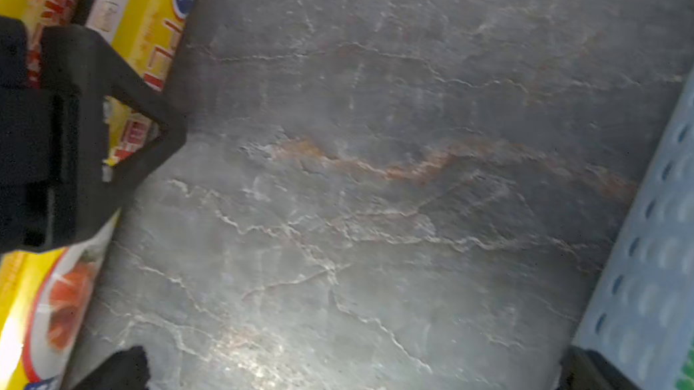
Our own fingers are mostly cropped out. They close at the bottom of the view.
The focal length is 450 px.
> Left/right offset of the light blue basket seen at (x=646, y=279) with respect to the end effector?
9.4 cm to the right.
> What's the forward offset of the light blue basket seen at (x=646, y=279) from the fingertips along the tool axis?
4.6 cm.
